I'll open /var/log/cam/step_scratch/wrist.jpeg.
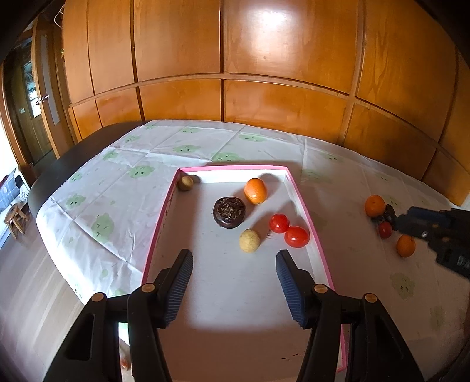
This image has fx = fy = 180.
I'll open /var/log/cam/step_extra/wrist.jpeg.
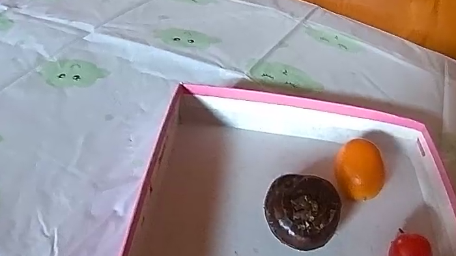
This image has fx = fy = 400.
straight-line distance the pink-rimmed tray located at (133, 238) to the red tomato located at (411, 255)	14.7 centimeters
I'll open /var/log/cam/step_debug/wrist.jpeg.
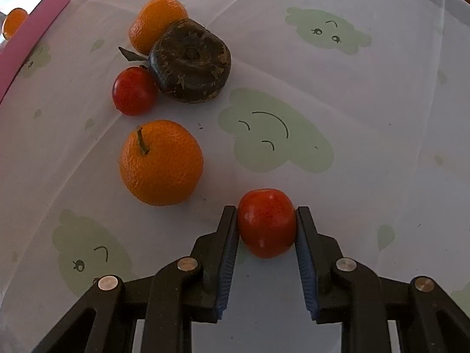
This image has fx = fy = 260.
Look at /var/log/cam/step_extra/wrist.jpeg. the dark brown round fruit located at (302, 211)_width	4.2 centimeters
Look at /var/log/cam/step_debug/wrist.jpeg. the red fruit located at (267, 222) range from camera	10.4 centimeters
